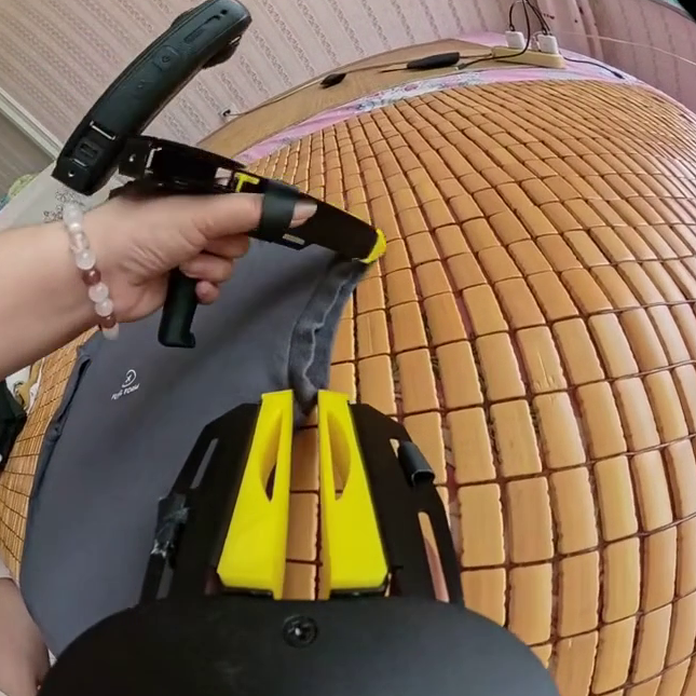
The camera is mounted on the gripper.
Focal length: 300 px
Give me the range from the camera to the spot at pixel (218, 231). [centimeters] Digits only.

15.2

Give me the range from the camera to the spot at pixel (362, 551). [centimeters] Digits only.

5.7

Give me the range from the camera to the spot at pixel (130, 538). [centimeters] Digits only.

17.6

